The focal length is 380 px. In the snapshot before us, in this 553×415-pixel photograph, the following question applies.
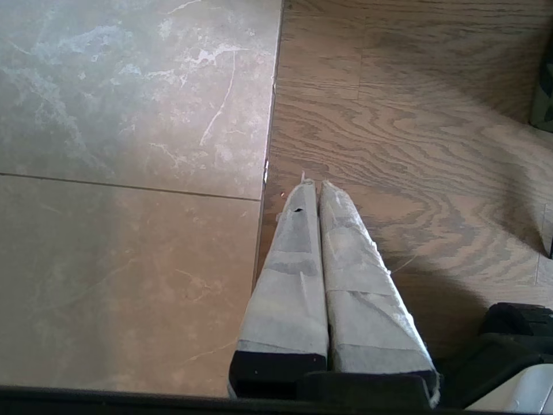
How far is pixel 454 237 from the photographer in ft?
1.91

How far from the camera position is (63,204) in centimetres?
59.4

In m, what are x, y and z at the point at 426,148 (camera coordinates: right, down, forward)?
(0.240, -0.094, 0.581)

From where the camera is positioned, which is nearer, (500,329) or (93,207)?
(500,329)

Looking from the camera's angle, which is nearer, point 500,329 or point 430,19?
point 500,329

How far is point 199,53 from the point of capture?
0.59 meters

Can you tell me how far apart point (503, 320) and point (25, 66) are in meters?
0.83

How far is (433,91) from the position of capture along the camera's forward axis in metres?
0.58

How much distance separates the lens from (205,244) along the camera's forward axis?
0.59 m

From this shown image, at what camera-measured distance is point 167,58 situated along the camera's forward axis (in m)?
0.59

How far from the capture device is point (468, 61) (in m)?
0.58

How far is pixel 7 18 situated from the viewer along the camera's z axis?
0.60m

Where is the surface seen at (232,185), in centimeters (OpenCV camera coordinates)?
(-6.8, -3.5, 58.7)

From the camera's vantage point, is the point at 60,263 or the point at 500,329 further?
the point at 60,263

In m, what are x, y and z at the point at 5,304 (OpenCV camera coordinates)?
(-0.443, 0.158, 0.604)

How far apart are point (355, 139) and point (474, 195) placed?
20.9cm

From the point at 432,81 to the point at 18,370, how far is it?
32.26 inches

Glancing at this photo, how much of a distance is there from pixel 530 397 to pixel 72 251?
628 mm

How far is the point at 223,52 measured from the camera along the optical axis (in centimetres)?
58.8

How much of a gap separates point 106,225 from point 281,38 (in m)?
0.41

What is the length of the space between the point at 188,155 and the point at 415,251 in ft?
1.29
